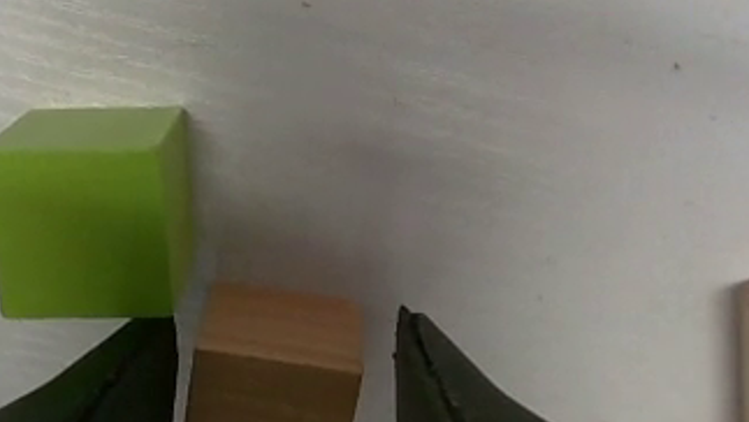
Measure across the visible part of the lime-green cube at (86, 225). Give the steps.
Actual size ≈ 3.1 cm
Edges: (84, 110), (88, 317)
Apparent size = sqrt((88 - 84)^2 + (317 - 110)^2) = 207 px
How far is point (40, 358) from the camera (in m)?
0.159
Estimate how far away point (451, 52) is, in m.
0.141
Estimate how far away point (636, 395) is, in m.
0.162
